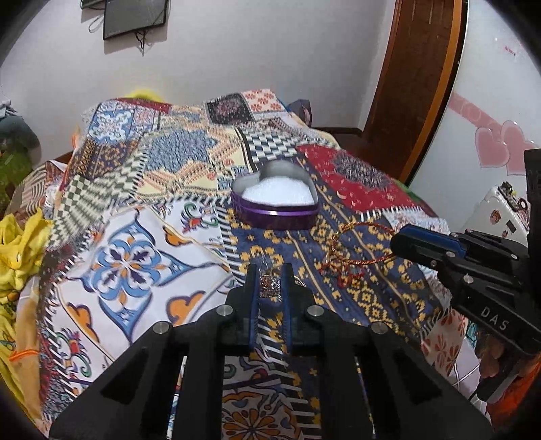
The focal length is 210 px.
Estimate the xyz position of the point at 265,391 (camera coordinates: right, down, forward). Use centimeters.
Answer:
(-0.3, 10.2, 9.1)

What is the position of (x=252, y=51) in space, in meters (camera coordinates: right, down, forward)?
(-0.130, -1.134, 1.076)

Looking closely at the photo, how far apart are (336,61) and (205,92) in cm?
112.4

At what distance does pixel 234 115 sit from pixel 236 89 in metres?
0.85

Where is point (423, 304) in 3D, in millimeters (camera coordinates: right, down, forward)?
(157, 89, 157)

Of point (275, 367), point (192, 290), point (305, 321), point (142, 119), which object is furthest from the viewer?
point (142, 119)

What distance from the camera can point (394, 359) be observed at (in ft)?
0.16

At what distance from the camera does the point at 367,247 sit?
0.21m

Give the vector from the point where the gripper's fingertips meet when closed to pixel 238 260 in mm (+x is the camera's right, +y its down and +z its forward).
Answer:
(-30, 5, 62)

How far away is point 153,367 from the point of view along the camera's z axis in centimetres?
4.5

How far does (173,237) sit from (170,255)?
0.086 ft

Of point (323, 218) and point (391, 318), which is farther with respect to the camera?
point (323, 218)

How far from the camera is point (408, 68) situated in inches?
45.97

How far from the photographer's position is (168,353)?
0.06 m

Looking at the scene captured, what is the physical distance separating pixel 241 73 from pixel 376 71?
4.495ft

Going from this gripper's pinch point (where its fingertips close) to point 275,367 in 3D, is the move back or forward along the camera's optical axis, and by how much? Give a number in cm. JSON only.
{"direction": "back", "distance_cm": 2.4}

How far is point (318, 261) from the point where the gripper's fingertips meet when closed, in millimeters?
81

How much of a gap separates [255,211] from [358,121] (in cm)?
226.0

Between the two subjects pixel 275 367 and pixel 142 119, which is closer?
pixel 275 367

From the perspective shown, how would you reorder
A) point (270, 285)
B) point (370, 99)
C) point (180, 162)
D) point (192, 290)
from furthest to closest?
point (370, 99), point (180, 162), point (270, 285), point (192, 290)

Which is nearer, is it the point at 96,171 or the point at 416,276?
the point at 416,276

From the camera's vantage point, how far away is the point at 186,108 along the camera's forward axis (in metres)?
0.66

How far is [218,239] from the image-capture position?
0.683 feet

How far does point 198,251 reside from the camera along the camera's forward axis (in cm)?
18.4

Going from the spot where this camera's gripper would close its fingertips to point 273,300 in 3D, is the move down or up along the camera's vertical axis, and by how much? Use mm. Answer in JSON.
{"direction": "down", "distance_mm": 33}

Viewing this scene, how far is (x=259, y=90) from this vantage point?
0.71m

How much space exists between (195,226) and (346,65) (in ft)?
6.40
